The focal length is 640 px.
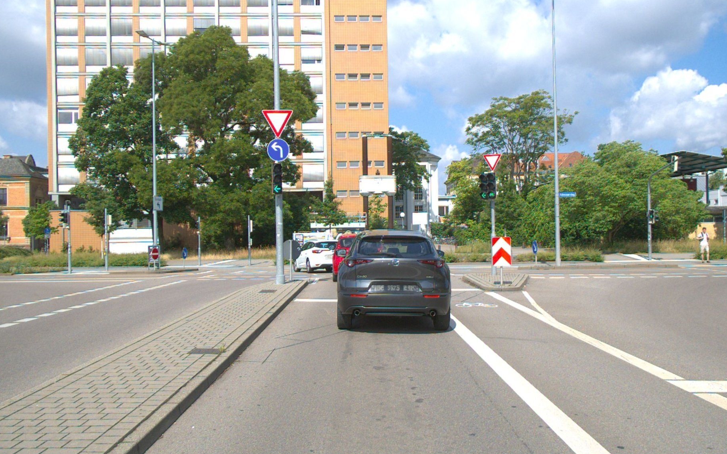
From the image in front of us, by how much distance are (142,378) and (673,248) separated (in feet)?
159

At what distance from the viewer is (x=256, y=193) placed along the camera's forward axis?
56540mm

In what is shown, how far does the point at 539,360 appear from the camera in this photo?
782cm

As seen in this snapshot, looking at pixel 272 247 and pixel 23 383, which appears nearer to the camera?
pixel 23 383

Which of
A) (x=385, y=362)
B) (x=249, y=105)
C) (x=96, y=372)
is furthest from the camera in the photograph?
(x=249, y=105)

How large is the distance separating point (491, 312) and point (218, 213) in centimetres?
4502

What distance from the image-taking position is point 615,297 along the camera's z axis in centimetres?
1500

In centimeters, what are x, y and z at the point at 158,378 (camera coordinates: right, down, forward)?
(-196, 138, 619)

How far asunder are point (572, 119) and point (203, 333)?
69.3m

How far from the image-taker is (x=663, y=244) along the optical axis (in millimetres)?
48487

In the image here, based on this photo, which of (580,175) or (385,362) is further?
(580,175)

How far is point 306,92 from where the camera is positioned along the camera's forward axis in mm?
65226

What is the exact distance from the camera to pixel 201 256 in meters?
56.2

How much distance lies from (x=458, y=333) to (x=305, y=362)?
3.13 meters

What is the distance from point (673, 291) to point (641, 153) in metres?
32.9

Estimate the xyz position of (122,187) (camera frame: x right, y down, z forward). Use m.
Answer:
(-20.92, -3.29, 56.17)

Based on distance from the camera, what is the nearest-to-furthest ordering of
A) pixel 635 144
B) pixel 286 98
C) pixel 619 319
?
pixel 619 319 → pixel 635 144 → pixel 286 98

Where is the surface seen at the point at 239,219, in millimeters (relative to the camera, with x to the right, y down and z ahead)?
(-10737, -671, 56127)

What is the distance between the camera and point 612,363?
7589 mm

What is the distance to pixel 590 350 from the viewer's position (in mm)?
8480

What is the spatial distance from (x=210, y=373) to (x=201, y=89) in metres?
52.8

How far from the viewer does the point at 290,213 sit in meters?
57.9

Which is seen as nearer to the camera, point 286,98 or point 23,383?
point 23,383
